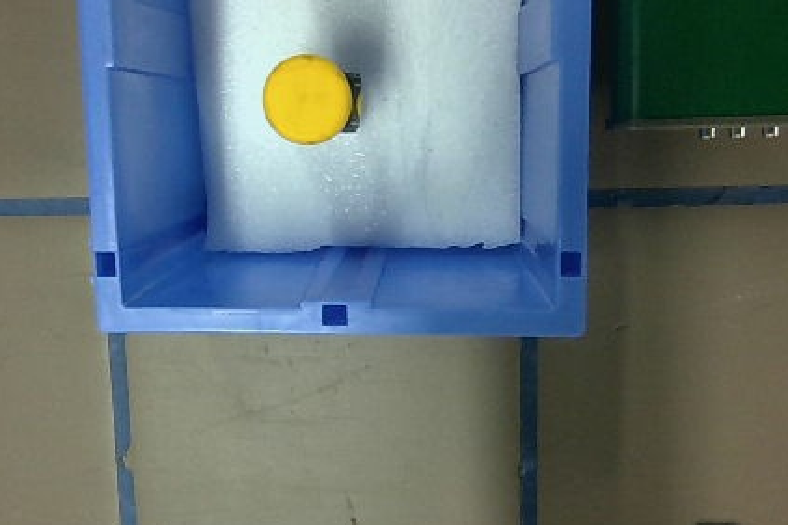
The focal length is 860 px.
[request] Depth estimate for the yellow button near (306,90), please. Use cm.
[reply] Depth: 36.9 cm.
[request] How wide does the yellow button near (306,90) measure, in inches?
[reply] It's about 1.5 in across.
